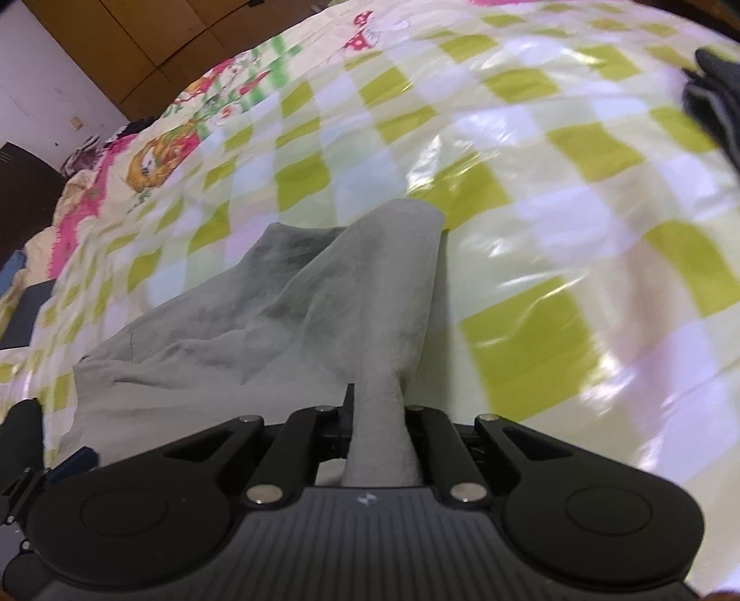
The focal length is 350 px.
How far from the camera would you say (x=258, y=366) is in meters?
0.187

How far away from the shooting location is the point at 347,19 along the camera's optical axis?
1.830ft

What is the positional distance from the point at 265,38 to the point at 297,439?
90.91 inches

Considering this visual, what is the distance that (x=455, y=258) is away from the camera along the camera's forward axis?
188 millimetres

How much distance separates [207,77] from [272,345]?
1.055 m

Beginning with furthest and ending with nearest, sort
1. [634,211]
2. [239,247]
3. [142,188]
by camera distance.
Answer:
1. [142,188]
2. [239,247]
3. [634,211]

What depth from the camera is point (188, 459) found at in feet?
0.227

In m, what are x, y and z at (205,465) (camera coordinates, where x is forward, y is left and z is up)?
(0.062, 0.035, -0.035)

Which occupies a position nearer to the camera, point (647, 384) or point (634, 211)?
point (647, 384)

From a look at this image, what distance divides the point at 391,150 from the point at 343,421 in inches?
8.80

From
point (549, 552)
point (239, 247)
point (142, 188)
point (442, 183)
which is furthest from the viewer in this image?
point (142, 188)

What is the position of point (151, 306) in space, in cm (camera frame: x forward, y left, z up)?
(30.3, 22.3, -0.5)

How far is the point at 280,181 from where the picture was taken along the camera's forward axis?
0.317 metres

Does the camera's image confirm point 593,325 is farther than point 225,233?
No

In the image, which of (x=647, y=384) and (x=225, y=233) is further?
(x=225, y=233)

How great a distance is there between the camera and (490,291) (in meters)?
0.167

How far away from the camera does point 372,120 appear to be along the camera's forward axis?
0.304m

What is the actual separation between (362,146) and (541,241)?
0.182 m

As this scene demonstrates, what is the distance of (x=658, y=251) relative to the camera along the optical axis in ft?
0.419

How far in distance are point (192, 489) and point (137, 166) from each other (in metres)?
0.888

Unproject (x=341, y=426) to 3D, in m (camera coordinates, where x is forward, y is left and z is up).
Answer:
(0.095, 0.008, -0.036)

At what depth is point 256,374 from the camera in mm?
185

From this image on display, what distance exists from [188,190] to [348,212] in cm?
31.6
